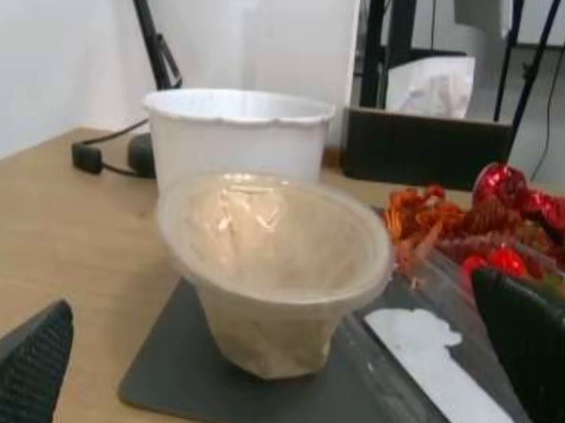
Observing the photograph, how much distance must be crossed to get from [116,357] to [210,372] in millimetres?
61

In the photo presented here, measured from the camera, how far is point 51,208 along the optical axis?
19.98 inches

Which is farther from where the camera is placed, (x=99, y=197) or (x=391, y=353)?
(x=99, y=197)

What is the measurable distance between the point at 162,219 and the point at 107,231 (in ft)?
0.670

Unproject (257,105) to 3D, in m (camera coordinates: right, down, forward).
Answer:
(-0.034, -0.105, 0.658)

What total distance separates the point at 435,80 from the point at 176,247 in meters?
0.595

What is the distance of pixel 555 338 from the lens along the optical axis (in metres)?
0.093

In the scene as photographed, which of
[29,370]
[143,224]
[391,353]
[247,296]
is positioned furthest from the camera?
[143,224]

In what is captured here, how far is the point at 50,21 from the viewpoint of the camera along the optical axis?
839 millimetres

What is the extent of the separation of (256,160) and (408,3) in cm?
55.2

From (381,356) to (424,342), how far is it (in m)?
0.039

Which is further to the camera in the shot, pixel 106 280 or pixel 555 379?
pixel 106 280

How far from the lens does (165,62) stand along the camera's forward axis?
2.293 ft

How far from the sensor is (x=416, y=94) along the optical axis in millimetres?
760

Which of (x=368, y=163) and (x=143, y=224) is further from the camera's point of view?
(x=368, y=163)

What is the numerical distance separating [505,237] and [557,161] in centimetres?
283.3

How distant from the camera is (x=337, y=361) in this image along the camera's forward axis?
1.033 ft

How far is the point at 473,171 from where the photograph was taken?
0.728 meters

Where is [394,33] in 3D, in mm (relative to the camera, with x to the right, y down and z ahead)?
(199, -239, 917)

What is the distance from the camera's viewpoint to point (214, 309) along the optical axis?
25.8 cm

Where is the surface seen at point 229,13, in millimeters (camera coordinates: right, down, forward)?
(-88, -244, 813)

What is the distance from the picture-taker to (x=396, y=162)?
727 millimetres

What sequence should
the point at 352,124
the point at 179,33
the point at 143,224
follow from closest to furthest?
the point at 143,224
the point at 352,124
the point at 179,33
